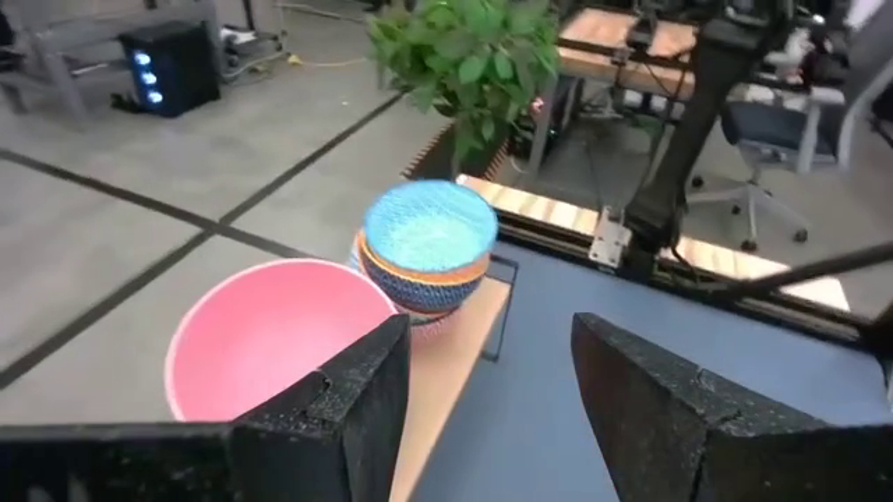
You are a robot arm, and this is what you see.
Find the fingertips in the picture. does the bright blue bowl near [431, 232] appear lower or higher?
higher
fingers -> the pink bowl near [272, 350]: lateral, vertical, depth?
left: 15.2 centimetres, then down: 13.8 centimetres, then forward: 21.3 centimetres
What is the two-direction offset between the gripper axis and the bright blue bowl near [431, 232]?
left: 2.9 centimetres, then down: 7.1 centimetres
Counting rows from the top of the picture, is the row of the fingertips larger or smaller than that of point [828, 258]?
larger
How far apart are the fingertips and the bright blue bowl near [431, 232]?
32.5 centimetres
